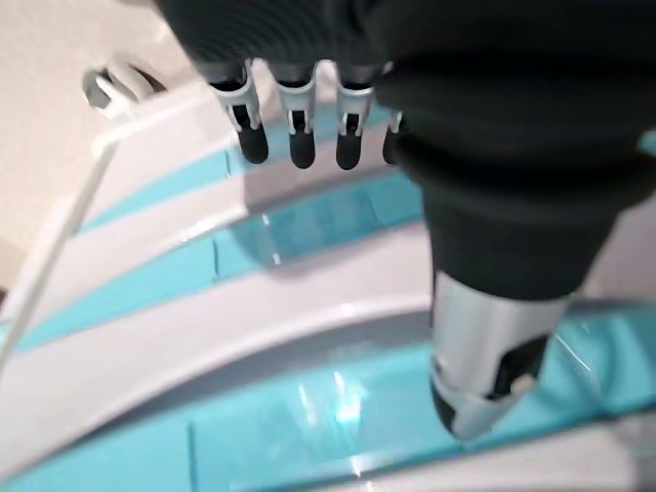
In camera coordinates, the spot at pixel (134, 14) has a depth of 52.9 centimeters.
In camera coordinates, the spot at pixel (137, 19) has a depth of 53.3 centimeters.
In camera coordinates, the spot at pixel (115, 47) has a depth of 55.5 centimeters.
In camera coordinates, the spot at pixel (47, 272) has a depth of 34.3 centimeters.
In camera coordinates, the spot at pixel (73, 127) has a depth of 64.1 centimeters.
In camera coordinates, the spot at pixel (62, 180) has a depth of 71.8 centimeters.
